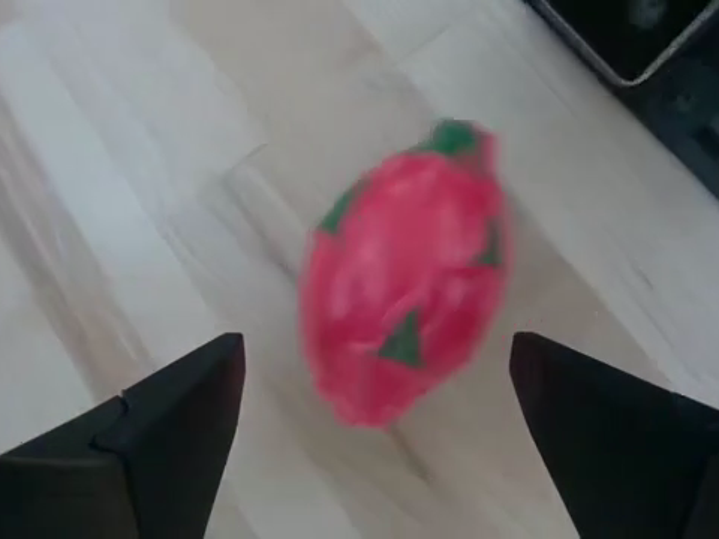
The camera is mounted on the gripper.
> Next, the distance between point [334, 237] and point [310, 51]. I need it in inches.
Roughly 3 in.
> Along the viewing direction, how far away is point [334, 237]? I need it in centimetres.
Approximately 10 cm.
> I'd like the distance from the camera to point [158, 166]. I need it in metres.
Point [158, 166] sits about 0.16 m away.
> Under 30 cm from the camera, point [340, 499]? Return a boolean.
True
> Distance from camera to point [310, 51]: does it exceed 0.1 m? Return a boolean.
True
